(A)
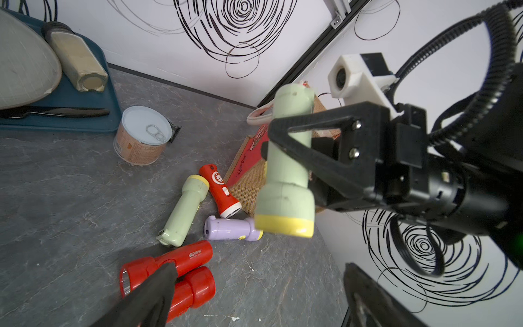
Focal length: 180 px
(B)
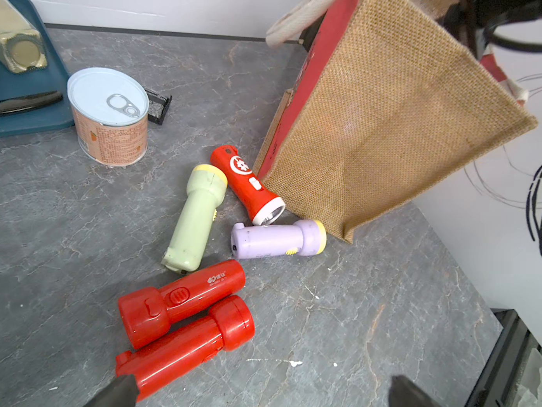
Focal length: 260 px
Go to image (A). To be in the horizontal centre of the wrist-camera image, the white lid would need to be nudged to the right.
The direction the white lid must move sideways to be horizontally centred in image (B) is right.
